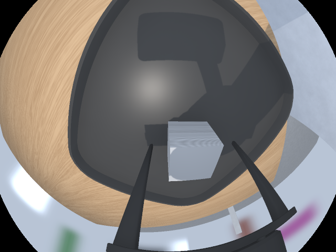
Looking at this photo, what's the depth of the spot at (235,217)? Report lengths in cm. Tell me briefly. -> The estimated depth of the spot at (235,217) from the camera is 115.1 centimeters.
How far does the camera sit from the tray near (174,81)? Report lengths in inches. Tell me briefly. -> The camera sees the tray near (174,81) at a depth of 3.8 inches.
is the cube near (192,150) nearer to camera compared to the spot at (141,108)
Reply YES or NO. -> YES
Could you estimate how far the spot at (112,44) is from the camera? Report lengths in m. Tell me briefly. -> The camera is separated from the spot at (112,44) by 0.076 meters.
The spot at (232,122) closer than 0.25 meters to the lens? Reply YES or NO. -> YES
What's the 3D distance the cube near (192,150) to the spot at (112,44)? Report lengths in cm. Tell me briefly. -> The real-world distance between the cube near (192,150) and the spot at (112,44) is approximately 11.5 centimeters.
